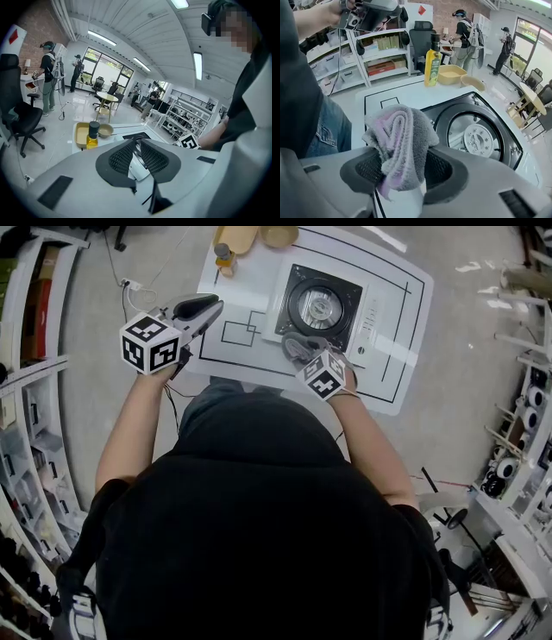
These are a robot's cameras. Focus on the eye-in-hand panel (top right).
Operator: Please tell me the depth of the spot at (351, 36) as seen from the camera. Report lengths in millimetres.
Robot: approximately 823 millimeters
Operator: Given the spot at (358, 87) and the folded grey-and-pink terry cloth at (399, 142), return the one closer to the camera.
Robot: the folded grey-and-pink terry cloth at (399, 142)
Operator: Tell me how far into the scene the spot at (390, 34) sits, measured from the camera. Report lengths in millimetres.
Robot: approximately 1295 millimeters
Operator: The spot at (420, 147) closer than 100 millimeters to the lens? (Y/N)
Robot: Y
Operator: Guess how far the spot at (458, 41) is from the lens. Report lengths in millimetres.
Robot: approximately 2069 millimeters
